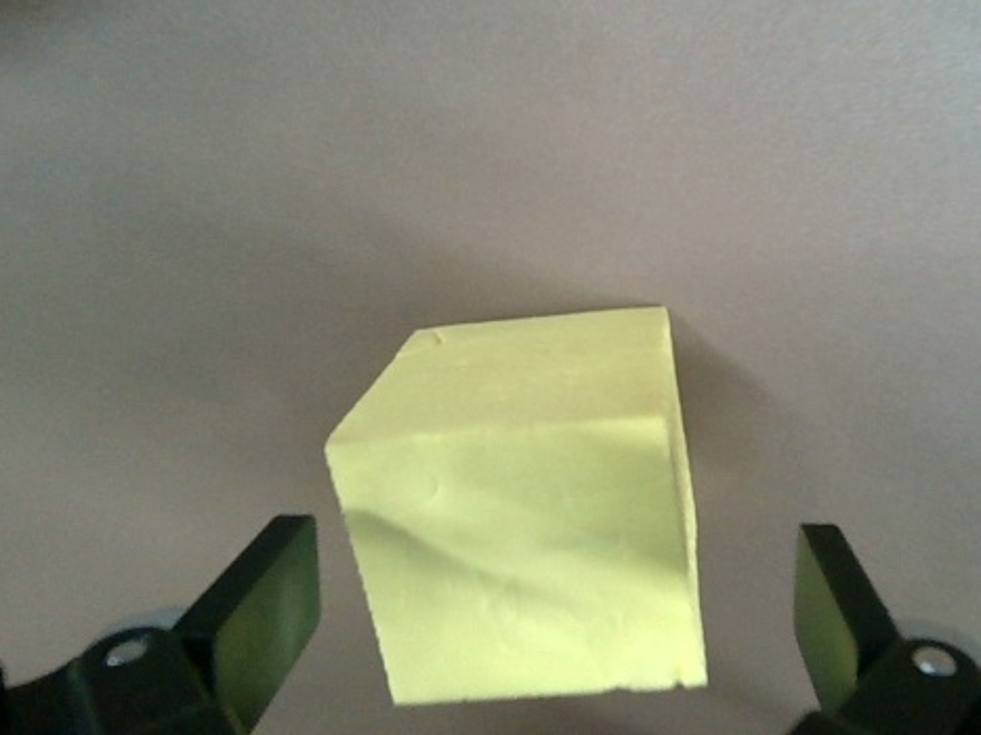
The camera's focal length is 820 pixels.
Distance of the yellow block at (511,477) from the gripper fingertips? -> Around 1.2in
